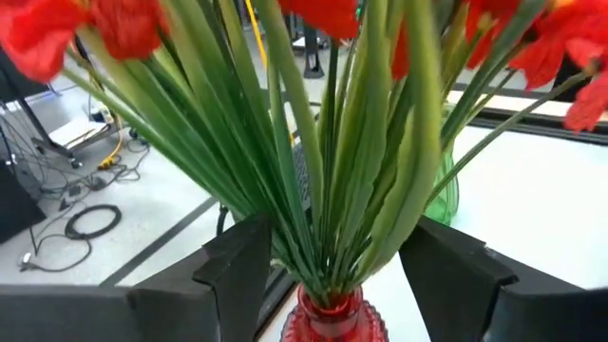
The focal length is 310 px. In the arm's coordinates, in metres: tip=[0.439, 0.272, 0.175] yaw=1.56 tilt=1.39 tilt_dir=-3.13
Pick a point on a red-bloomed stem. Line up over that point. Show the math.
Red-bloomed stem: at (323, 190)
Going straight down, the gripper lands: below the image
Gap right in the image ≈ -0.003 m
Gap up in the image ≈ -0.010 m (measured in the arm's xy plane; from this camera angle, the point appears above the landing spot)
Image right, in the arm's axes = (cos(yaw), sin(yaw)) = (cos(1.56), sin(1.56)) = (0.011, 1.000)
Image up, in the arm's axes = (-sin(yaw), cos(yaw)) = (-1.000, 0.011)
Move = gap right × image right + gap up × image up = -0.003 × (0.011, 1.000) + (-0.010) × (-1.000, 0.011) = (0.010, -0.003) m
New position = tip + move = (0.439, 0.272) + (0.010, -0.003) = (0.449, 0.269) m
Distance to move = √(0.010² + (-0.003)²) = 0.010 m
Lined up before moving (within 0.02 m)? 0.010 < 0.02, so yes
